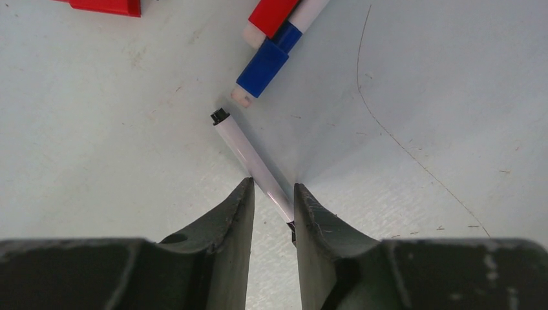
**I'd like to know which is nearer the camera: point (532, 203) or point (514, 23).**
point (514, 23)

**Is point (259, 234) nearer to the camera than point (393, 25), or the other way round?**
point (393, 25)

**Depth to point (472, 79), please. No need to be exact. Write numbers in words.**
thirteen centimetres

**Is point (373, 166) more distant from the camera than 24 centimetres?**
no

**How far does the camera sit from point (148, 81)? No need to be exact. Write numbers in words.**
thirteen centimetres

